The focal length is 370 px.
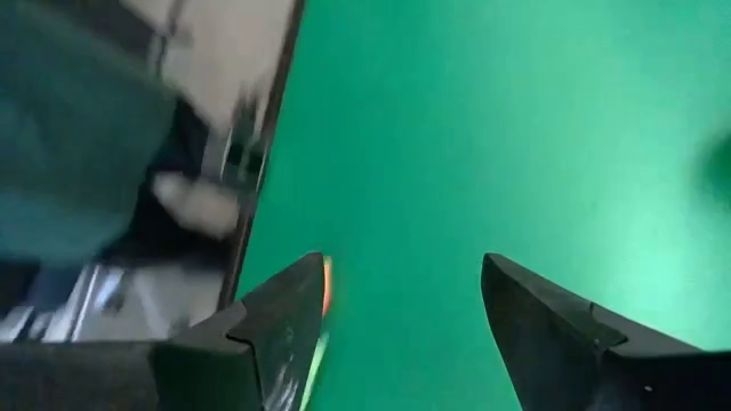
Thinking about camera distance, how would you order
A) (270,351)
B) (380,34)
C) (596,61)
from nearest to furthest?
(270,351) < (596,61) < (380,34)

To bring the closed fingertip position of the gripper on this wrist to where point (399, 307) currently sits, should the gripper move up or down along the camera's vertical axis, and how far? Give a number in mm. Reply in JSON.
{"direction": "down", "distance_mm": 53}

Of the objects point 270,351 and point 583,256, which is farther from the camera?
point 583,256

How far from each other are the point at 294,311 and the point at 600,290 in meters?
0.22

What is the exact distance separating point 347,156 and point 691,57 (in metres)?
0.25

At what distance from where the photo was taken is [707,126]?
22.7cm

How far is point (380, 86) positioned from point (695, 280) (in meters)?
0.26

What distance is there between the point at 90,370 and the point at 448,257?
0.804 feet

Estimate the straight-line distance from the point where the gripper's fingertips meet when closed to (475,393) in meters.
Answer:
0.17

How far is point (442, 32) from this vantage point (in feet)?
1.05

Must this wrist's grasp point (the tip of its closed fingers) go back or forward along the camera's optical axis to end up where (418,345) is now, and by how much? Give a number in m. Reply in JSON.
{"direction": "forward", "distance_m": 0.146}

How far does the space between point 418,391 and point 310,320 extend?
7.57 inches

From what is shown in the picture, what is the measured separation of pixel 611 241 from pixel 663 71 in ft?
0.40

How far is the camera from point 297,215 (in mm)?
325

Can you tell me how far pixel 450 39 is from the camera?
0.32 metres

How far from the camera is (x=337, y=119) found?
1.111ft

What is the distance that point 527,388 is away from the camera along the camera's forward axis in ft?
0.27

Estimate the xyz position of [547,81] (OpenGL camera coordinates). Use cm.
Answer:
(13.1, 9.4, -27.3)

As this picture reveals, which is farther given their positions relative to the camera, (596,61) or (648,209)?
(596,61)

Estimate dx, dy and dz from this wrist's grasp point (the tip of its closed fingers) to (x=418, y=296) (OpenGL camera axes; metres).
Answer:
(0.024, -0.044, -0.156)

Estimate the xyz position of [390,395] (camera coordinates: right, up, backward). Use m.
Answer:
(0.013, -0.128, -0.253)

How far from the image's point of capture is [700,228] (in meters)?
0.21

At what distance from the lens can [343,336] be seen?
278 millimetres

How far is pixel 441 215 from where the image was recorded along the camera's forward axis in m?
0.28

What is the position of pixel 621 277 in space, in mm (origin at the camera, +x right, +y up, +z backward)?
(152, -42, -222)

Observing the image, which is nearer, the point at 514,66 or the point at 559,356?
the point at 559,356

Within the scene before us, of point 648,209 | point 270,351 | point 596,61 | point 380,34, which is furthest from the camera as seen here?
point 380,34
